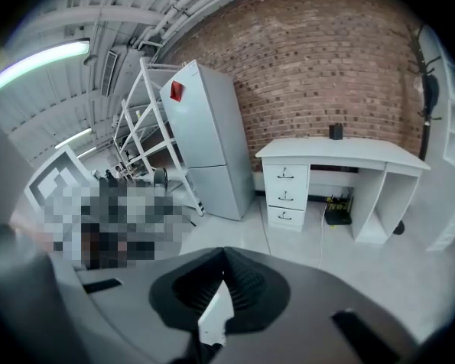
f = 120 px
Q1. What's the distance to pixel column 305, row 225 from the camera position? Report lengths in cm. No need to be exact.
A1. About 96 cm.

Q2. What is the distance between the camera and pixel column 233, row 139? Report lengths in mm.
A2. Looks like 1036 mm.

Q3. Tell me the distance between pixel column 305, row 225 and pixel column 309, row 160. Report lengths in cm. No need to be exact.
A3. Roughly 69 cm.

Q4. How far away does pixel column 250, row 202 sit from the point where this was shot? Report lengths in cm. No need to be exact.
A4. Roughly 146 cm.

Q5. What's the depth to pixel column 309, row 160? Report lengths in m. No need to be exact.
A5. Roughly 0.63 m.

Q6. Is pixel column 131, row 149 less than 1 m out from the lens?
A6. No.

